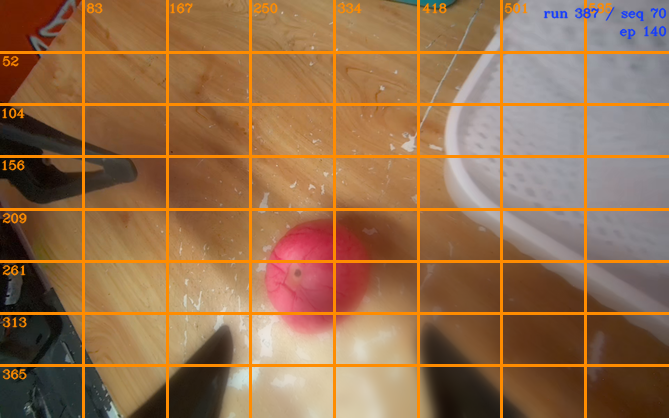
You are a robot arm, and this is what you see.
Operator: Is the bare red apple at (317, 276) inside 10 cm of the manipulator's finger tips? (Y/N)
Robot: Y
